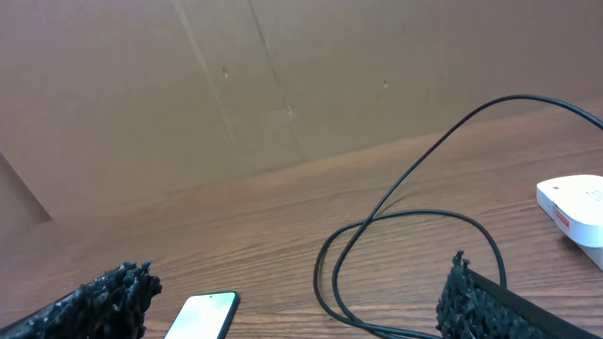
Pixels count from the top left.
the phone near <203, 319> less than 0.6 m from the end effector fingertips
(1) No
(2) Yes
2
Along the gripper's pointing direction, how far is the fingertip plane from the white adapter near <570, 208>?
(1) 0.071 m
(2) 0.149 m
2
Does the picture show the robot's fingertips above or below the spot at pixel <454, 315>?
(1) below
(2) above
2
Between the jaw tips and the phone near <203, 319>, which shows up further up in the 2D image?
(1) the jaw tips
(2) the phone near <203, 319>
1
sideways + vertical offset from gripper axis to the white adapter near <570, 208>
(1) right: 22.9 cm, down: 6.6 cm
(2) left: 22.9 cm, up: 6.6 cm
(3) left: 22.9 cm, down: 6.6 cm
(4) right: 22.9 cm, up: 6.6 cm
1
